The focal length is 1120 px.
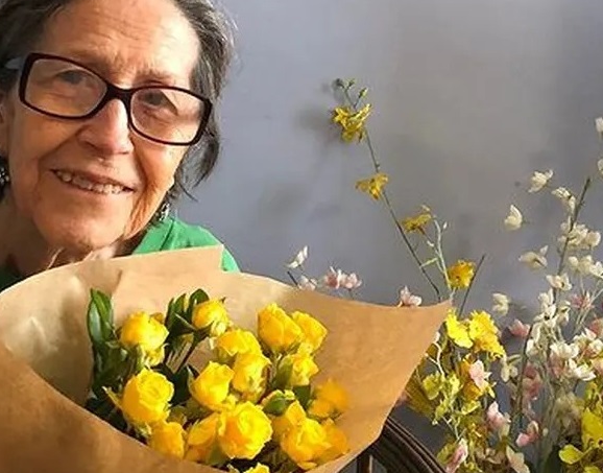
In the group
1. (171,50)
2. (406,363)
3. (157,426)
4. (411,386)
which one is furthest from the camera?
(411,386)

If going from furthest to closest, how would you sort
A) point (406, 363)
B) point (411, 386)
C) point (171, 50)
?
1. point (411, 386)
2. point (171, 50)
3. point (406, 363)

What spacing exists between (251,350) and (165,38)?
0.43 metres

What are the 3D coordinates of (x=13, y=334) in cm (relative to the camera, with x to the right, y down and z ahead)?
(-21, 7, 83)

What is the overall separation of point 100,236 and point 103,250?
10 centimetres

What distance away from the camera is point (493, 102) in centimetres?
170

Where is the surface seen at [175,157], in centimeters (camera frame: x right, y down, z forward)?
(-12, -8, 110)

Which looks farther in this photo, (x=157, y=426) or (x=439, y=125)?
(x=439, y=125)

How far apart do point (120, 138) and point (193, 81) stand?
125mm

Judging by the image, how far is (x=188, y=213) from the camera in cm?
165

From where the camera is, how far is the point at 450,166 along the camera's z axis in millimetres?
1705

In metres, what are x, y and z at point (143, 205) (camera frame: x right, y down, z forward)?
(-0.16, -0.03, 1.10)

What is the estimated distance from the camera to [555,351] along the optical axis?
1.53 m

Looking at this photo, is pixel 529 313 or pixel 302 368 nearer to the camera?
pixel 302 368

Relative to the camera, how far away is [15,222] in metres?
1.14

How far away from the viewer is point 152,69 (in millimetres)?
1055

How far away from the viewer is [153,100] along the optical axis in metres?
1.07

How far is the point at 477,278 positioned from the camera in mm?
1750

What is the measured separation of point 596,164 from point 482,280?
0.25 meters

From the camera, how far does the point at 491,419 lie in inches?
61.1

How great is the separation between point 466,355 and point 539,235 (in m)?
0.28

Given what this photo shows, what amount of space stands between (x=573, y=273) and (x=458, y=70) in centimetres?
35

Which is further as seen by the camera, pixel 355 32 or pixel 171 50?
pixel 355 32
